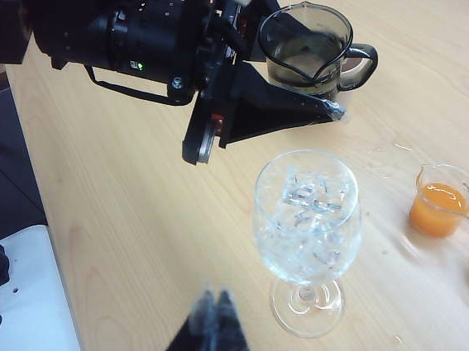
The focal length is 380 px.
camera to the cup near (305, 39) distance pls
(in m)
About 0.252 m.
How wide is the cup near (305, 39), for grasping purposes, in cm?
About 5.7 cm.
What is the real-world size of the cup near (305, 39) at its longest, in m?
About 0.082 m.
